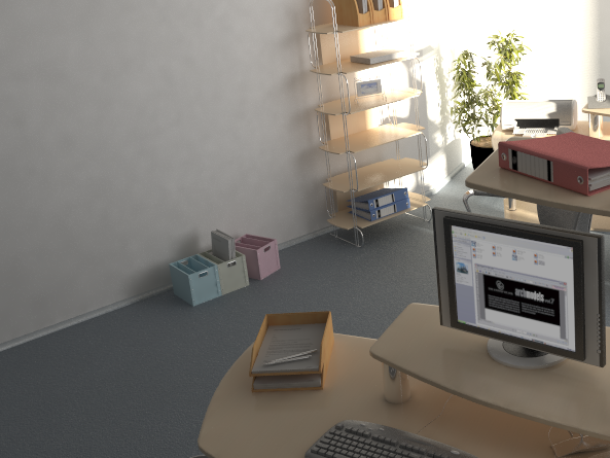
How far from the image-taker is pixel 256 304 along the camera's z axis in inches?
206

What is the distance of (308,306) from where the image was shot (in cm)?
512

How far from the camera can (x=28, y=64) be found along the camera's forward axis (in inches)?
189

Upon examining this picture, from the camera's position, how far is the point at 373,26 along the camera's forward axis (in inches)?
214

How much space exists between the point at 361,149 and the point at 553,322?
3.27m

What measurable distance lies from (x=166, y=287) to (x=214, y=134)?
954 mm

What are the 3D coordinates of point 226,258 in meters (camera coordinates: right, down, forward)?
(-0.45, 0.17, 5.40)

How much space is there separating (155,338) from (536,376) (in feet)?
9.43

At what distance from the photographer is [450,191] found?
6583mm

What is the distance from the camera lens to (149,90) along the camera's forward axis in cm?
519

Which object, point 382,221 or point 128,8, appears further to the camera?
point 382,221

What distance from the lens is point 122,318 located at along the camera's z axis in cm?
527

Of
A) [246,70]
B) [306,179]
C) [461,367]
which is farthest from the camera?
[306,179]

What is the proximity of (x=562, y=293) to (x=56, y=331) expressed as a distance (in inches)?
138

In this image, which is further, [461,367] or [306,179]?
[306,179]

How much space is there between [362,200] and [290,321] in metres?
2.82

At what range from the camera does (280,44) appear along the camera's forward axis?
5591 millimetres

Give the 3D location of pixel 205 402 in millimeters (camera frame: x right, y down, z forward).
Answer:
(-453, 795, 4314)

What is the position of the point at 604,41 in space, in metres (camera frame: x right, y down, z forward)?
(2.16, -1.35, 6.37)

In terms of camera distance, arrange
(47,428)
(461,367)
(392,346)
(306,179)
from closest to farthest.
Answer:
(461,367), (392,346), (47,428), (306,179)

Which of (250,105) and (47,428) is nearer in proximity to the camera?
(47,428)

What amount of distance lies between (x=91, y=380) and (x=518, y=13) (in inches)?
158

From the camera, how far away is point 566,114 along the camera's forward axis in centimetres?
513
